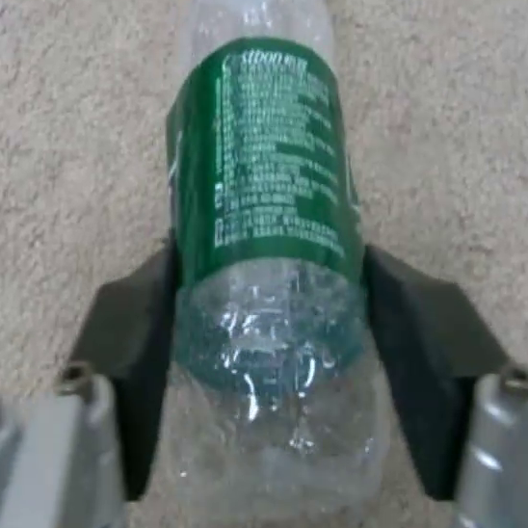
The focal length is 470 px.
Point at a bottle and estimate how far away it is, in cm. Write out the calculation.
Location: (277, 410)
Edge pixels: (175, 232), (359, 232)
Span in the image = 359 − 175 = 184 px
True span ≈ 4.8 cm
Distance = focal length × true span ÷ span in the image = 470 × 4.8 ÷ 184 = 12.3 cm
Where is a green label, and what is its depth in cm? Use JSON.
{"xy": [258, 170], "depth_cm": 11.5}
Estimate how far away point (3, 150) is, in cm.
18.6
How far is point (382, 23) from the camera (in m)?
0.191
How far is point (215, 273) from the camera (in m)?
0.111
